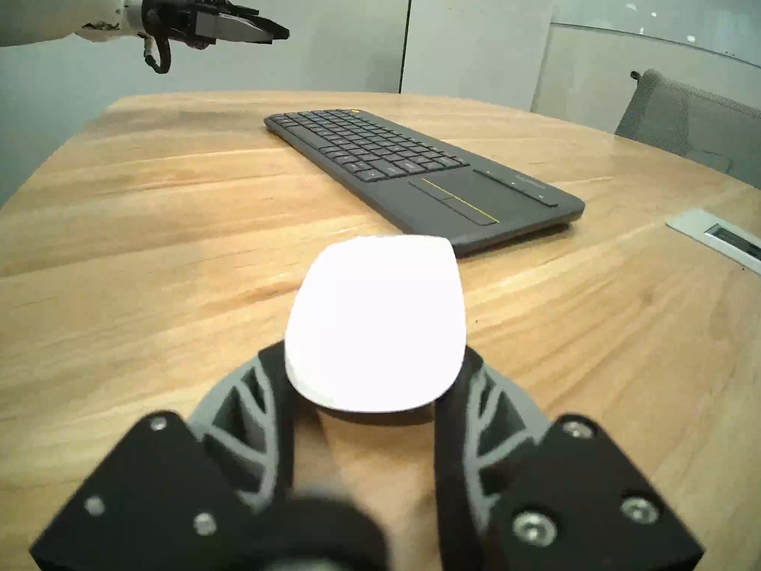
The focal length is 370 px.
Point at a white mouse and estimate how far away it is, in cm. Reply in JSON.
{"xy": [377, 322], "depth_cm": 12.3}
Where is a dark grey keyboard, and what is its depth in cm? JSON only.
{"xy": [370, 151], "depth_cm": 32.2}
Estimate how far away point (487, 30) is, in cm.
217.2
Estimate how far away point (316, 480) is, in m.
0.09
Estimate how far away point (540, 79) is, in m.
2.75
